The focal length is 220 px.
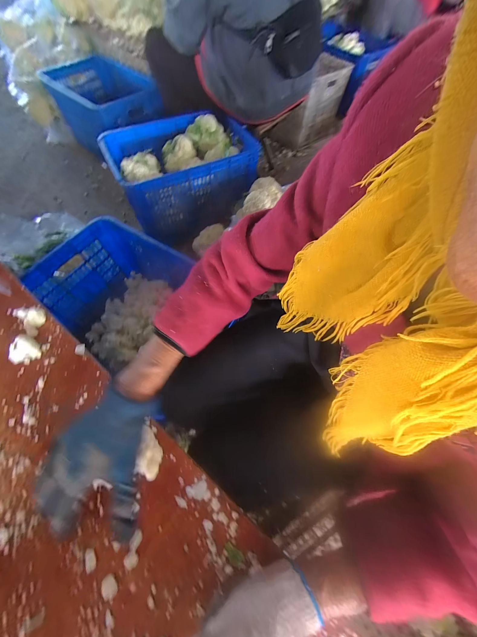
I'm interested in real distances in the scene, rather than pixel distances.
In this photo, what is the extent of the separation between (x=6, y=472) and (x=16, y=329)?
0.216 metres

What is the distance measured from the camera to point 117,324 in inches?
25.86

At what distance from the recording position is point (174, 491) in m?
0.280

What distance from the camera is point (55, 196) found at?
0.988 metres

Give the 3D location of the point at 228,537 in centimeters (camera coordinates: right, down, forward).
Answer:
(-1.2, 26.5, 26.2)

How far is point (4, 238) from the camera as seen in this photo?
74.4 centimetres

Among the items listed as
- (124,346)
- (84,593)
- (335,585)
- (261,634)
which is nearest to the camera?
(261,634)

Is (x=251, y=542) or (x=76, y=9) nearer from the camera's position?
(x=251, y=542)

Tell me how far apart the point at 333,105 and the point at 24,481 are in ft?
5.594

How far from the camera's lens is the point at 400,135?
0.139 m

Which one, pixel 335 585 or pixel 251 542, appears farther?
pixel 251 542

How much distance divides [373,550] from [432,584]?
5.0cm

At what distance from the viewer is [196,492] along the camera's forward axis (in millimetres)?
280

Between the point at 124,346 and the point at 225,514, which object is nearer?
the point at 225,514

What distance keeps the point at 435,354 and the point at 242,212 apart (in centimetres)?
69.7

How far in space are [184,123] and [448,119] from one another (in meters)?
1.045

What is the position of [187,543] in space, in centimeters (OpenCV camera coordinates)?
(-6.1, 27.0, 26.0)

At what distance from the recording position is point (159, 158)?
92.3 cm

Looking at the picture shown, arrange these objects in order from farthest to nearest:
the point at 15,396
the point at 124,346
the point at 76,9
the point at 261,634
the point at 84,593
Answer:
the point at 76,9 → the point at 124,346 → the point at 15,396 → the point at 84,593 → the point at 261,634

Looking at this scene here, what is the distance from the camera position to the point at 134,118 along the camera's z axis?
3.181 feet

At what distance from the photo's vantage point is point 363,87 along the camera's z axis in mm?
151

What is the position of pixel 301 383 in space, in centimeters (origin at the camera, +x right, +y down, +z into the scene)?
(10.2, 10.5, 34.8)

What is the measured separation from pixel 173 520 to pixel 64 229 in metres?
1.009
